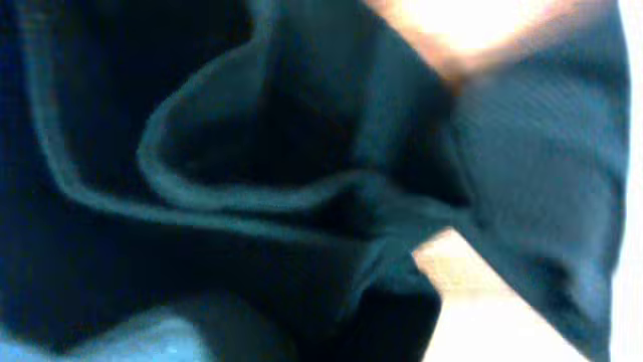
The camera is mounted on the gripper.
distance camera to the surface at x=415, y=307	8.6 centimetres
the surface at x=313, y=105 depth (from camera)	7.5 centimetres
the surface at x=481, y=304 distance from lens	8.3 centimetres
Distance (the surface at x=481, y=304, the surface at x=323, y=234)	4.4 centimetres
